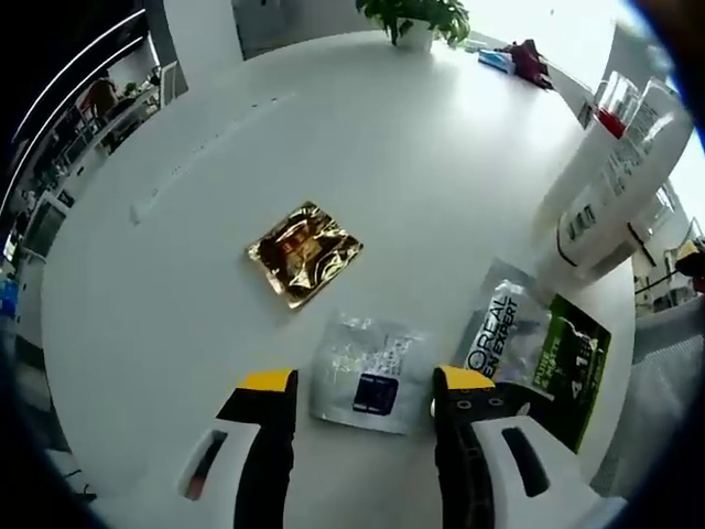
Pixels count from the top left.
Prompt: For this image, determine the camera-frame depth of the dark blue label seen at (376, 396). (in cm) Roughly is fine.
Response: The camera is 12 cm from the dark blue label seen at (376, 396).

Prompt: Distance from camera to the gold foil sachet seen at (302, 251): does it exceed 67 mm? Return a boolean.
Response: true

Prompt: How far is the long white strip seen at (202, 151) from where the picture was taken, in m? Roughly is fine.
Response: That's 0.24 m.

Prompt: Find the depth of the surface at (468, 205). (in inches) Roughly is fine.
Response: I'd estimate 7 in.

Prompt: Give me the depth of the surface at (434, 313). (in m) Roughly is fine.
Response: Maybe 0.14 m.

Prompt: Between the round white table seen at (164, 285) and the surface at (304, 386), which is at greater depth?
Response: The round white table seen at (164, 285) lies farther out.

